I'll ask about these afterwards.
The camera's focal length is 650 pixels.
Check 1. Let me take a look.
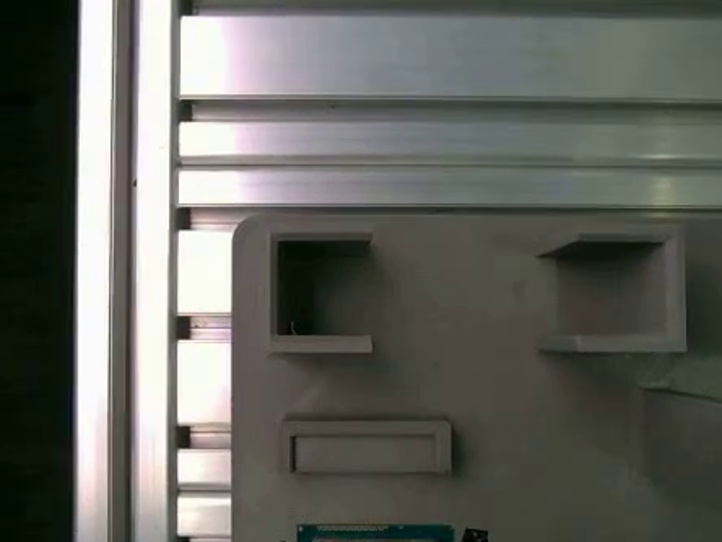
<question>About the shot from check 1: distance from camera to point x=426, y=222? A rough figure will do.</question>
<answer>24 centimeters.</answer>
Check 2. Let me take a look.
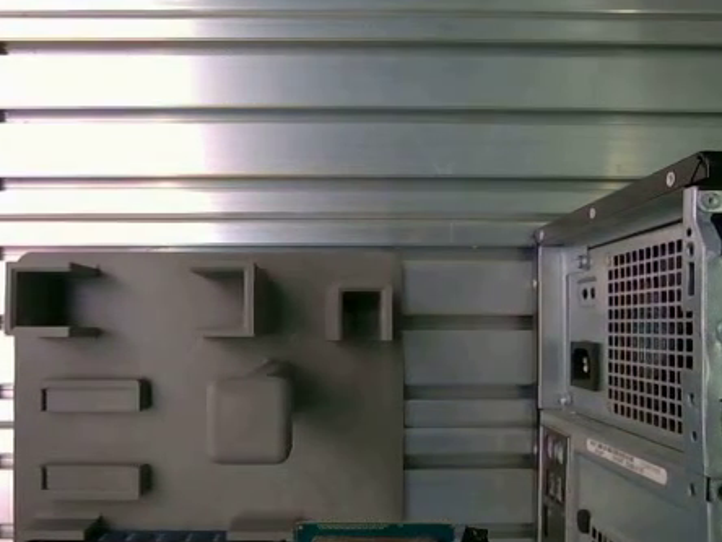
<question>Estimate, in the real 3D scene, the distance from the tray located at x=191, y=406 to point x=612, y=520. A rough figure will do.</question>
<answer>22 centimeters.</answer>
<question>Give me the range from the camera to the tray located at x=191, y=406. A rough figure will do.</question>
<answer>35 centimeters.</answer>
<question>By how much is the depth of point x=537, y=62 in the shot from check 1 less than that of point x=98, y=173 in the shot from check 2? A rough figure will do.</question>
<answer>12 centimeters.</answer>
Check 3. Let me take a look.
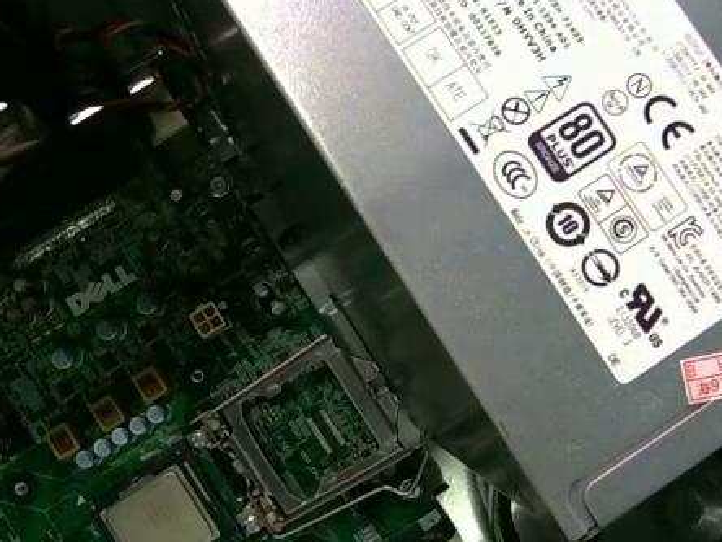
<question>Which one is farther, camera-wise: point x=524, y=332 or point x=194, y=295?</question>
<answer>Point x=194, y=295.</answer>
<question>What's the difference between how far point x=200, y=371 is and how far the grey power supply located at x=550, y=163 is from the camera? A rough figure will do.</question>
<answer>13 centimeters.</answer>
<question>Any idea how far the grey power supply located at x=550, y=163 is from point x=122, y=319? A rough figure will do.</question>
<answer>18 centimeters.</answer>
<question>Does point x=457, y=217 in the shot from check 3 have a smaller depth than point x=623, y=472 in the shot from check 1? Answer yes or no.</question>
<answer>Yes.</answer>
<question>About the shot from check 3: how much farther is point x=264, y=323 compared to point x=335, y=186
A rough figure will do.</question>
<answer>13 centimeters.</answer>
